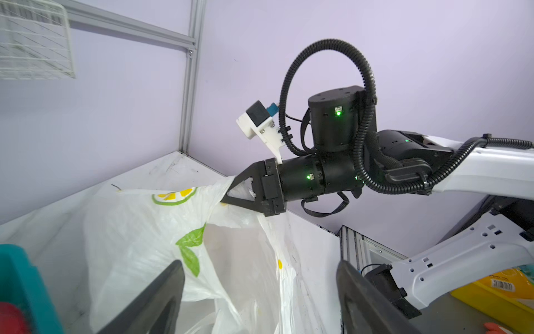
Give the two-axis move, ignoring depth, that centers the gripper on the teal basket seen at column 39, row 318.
25.3 cm to the left, 15.5 cm down
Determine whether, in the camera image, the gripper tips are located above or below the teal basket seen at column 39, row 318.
above
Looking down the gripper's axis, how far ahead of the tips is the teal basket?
5.9 cm
